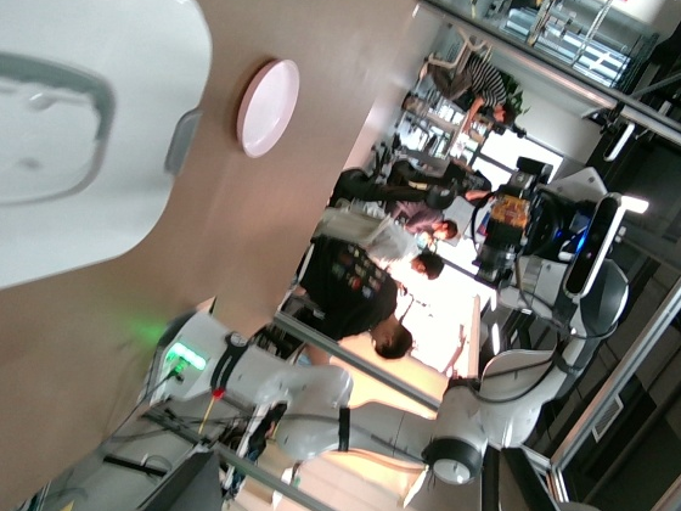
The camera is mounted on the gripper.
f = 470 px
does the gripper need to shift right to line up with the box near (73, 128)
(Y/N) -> N.
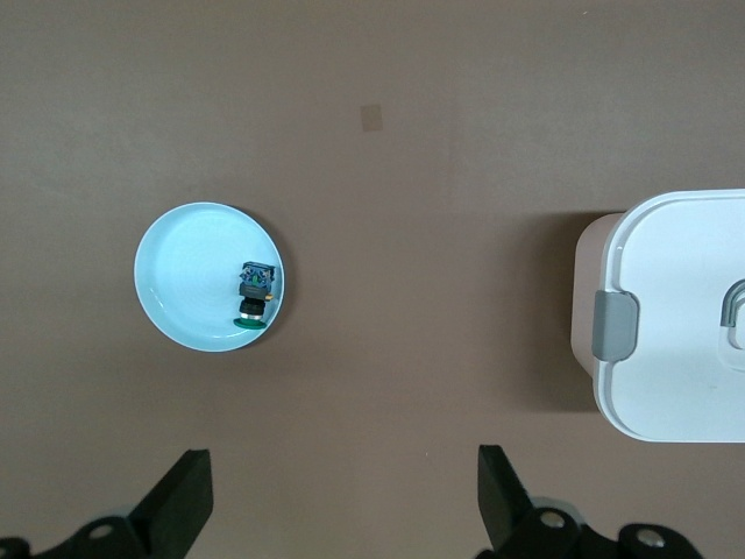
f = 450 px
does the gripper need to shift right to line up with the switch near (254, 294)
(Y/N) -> N.
